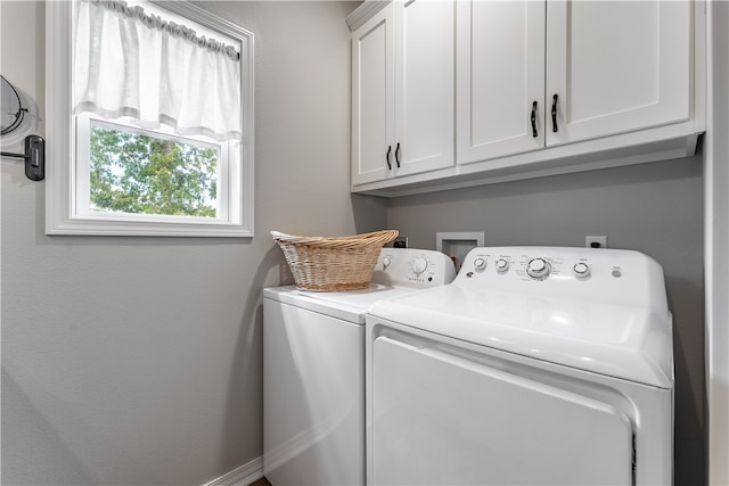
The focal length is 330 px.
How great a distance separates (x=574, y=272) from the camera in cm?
112

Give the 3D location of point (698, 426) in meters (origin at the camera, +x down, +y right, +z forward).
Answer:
(0.65, 1.18, 1.16)

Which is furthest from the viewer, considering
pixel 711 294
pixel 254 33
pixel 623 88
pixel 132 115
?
pixel 254 33

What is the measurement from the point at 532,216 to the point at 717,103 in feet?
3.06

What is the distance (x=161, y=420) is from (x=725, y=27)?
6.71 feet

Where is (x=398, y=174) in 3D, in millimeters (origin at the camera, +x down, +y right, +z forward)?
(-358, 176, 1714)

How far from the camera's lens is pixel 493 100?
4.42 ft

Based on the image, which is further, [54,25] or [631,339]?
[54,25]

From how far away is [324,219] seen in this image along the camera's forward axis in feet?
6.19

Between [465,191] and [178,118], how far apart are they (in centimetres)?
142

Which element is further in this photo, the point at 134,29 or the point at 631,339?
the point at 134,29

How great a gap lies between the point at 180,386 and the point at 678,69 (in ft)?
6.83

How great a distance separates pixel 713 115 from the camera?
620mm

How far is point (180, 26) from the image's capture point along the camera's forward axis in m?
1.40

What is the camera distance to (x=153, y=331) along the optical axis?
1334 millimetres

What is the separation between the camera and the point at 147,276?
4.31 ft

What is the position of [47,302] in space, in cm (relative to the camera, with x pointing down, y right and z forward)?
(20, -108, 111)

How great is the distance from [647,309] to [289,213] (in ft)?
4.89

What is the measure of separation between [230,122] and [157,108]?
29 centimetres

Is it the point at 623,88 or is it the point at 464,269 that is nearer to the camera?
the point at 623,88

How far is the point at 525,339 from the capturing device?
0.71 m

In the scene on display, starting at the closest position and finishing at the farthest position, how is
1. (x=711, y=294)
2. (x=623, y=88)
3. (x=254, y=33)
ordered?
(x=711, y=294) → (x=623, y=88) → (x=254, y=33)

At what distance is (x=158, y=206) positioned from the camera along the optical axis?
56.4 inches
